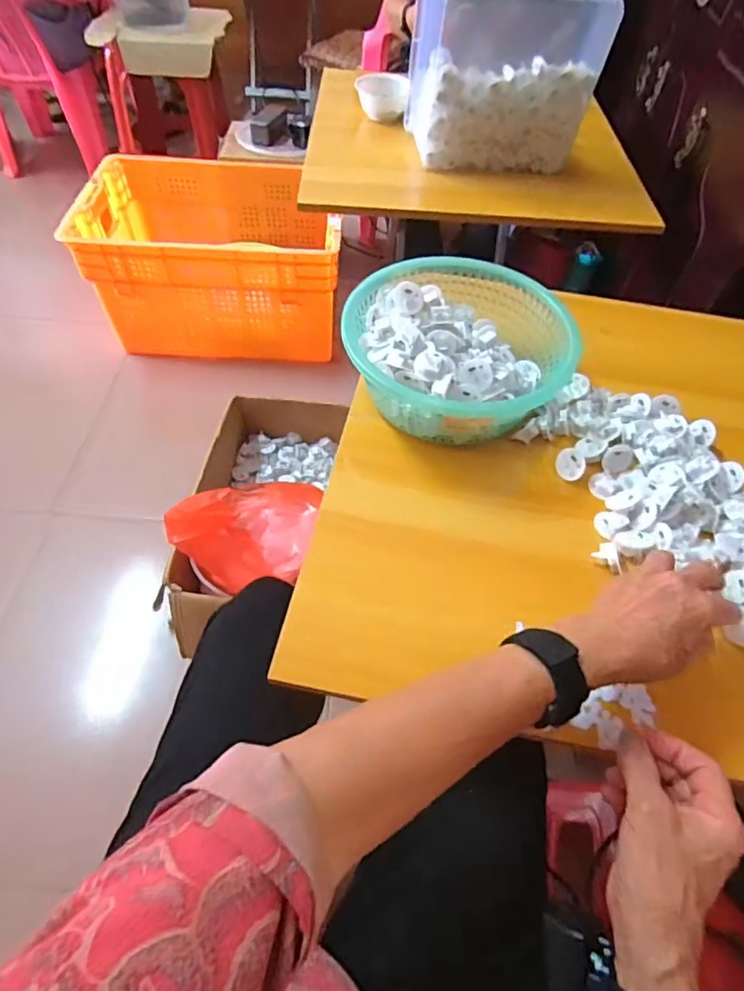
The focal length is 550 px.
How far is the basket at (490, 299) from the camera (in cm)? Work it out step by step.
Edge pixels: (341, 342), (582, 342)
True size ≈ 26.4 cm
Apparent size = 582 - 341 = 241 px
Depth = focal length × true size / apparent size = 550 × 26.4 / 241 = 60.2 cm
